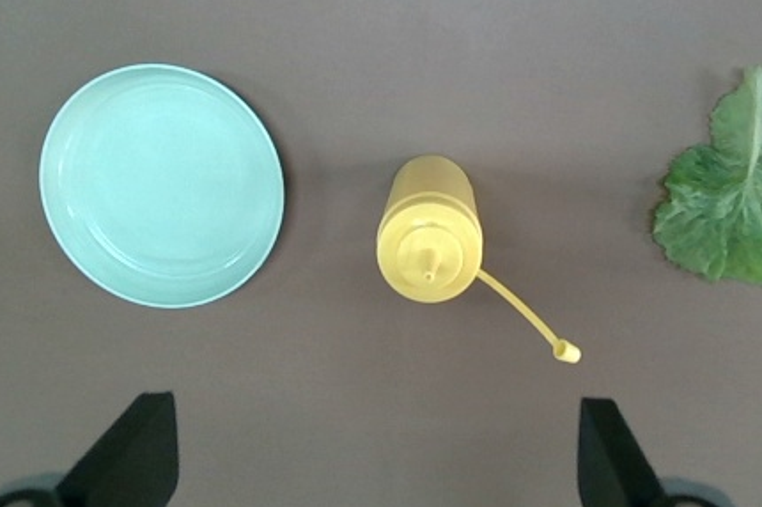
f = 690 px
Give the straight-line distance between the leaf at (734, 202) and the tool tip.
Approx. 447mm
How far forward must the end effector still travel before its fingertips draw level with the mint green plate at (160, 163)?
Approx. 400mm
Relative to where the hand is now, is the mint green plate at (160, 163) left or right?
Left
